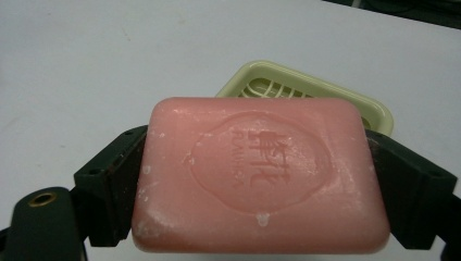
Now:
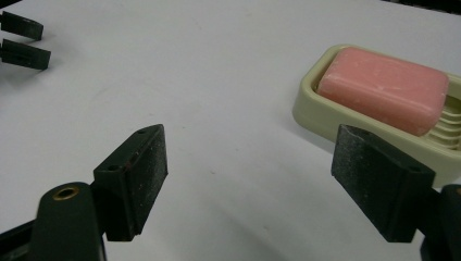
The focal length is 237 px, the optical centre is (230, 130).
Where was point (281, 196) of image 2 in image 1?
hidden
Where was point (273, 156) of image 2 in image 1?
hidden
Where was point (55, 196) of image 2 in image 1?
on the gripper
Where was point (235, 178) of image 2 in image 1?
hidden
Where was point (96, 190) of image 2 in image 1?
on the gripper
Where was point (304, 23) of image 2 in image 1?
[237, 29]
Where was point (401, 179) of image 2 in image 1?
on the gripper
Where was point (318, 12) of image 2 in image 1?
[252, 16]
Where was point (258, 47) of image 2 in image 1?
[184, 60]
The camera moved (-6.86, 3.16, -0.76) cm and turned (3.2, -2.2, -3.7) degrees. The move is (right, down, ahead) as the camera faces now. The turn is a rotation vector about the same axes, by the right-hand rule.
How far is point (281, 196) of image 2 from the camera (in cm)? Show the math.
Match in image 1: hidden, so can't triangulate
Depth by eye ≈ 16.6 cm
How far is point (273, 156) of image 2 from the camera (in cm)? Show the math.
Match in image 1: hidden, so can't triangulate
Depth by eye ≈ 18.6 cm
